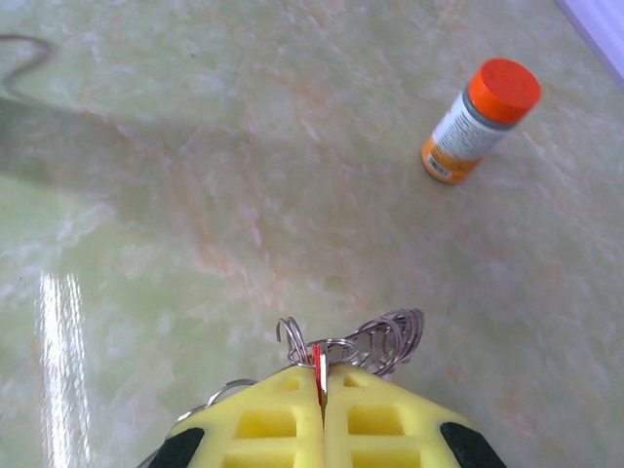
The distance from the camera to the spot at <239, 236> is 0.314m.
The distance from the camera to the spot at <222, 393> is 0.264m.
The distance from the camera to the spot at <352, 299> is 0.309m.
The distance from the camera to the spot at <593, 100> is 0.473m.
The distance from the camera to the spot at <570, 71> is 0.489m.
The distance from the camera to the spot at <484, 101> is 0.287m.
